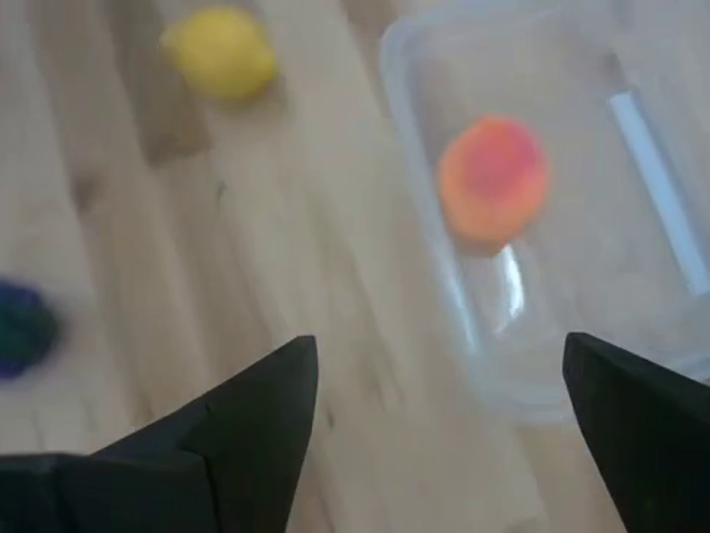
Please report the distance between the lens and the surface at (283, 483).
Options: 84 mm | 153 mm | 503 mm | 277 mm
=> 84 mm
Looking at this photo, what's the depth of the tupperware at (617, 208)?
Options: 29 mm | 117 mm | 238 mm | 58 mm
=> 238 mm
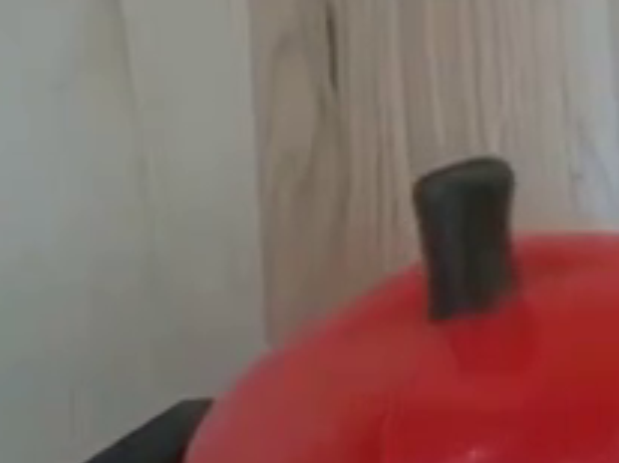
Please report the distance between the lens and the surface at (201, 88).
Options: 123 mm | 58 mm | 260 mm
=> 123 mm
Looking at this photo, what's the depth of the surface at (252, 330)?
Options: 119 mm | 82 mm
=> 119 mm
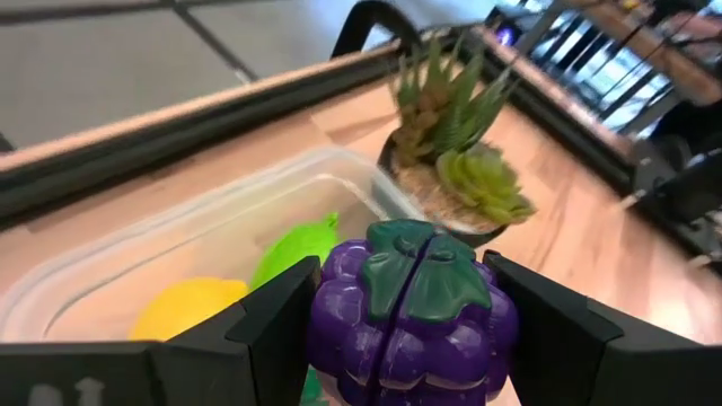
Please report the distance between the lens and the surface at (106, 232).
Options: 284 mm | 195 mm | 134 mm | 415 mm
=> 195 mm
Looking at this photo, what's the depth of the lemon at (185, 307)?
Options: 42 mm | 99 mm | 151 mm | 65 mm
=> 151 mm
